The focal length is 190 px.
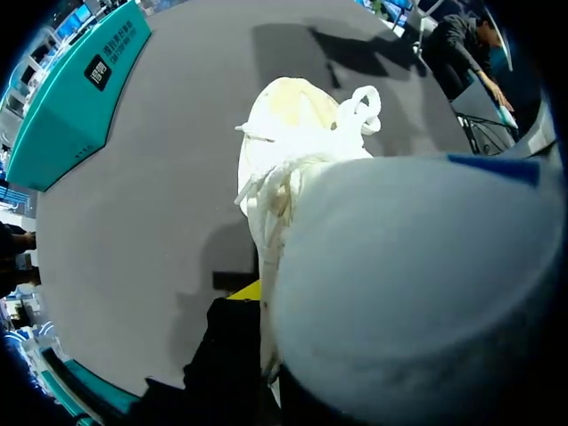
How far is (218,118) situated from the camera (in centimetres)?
17.6

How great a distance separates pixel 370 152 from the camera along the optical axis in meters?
0.18

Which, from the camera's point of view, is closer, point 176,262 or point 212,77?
point 176,262

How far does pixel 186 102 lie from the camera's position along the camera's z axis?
0.18m

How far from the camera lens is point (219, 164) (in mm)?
170

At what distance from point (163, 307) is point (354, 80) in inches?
13.97

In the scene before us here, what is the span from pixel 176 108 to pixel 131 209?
13.1 centimetres

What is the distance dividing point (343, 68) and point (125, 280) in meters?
0.39

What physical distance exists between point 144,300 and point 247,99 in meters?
0.25

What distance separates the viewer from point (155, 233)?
6.20 inches

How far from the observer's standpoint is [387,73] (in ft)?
0.66

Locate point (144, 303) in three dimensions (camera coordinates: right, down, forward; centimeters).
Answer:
(-15.0, 9.9, 14.6)

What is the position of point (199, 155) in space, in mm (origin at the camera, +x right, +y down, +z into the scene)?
(-84, -58, 170)

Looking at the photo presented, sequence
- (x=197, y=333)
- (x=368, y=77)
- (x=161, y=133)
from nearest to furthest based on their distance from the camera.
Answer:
1. (x=197, y=333)
2. (x=161, y=133)
3. (x=368, y=77)

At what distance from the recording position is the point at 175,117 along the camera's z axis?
17.4 cm

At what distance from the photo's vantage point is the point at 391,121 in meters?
0.19
